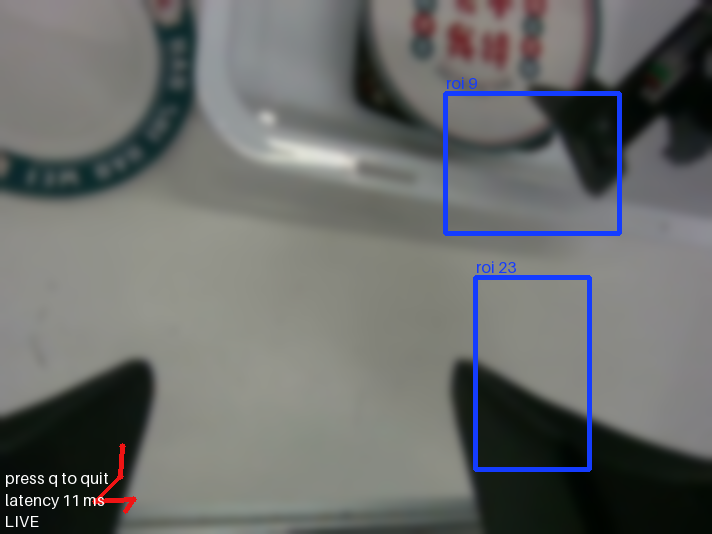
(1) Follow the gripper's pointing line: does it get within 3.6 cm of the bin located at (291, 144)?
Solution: Yes.
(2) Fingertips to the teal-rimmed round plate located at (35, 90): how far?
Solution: Approximately 30.7 cm.
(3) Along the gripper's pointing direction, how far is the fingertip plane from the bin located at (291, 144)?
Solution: Approximately 14.6 cm.
